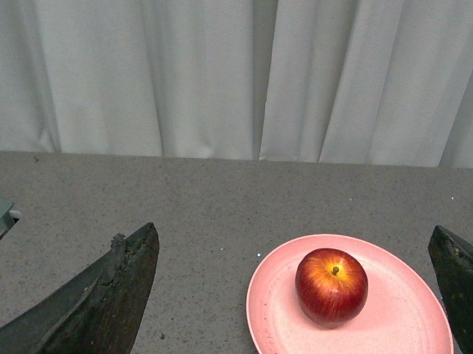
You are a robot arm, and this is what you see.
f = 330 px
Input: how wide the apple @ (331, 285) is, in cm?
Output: 8 centimetres.
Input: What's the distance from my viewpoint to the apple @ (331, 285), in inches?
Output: 13 inches.
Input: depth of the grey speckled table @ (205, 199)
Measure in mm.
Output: 565 millimetres.
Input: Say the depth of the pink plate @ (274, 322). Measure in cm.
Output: 37 centimetres.
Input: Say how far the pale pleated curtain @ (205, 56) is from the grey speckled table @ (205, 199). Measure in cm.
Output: 25 centimetres.
